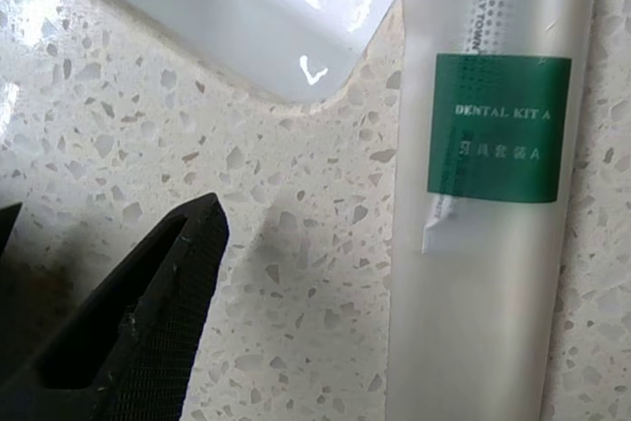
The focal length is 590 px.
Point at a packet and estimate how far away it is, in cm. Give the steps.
Position in the image: (480, 323)
Edge pixels: (393, 227), (564, 233)
Span in pixels = sqrt((564 - 393)^2 + (233 - 227)^2) = 171 px
Physical span: about 3.7 cm
Distance = focal length * physical span / span in pixels = 590 * 3.7 / 171 = 12.8 cm
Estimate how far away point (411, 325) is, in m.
0.133
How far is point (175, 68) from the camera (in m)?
0.131
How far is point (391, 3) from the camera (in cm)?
12.3
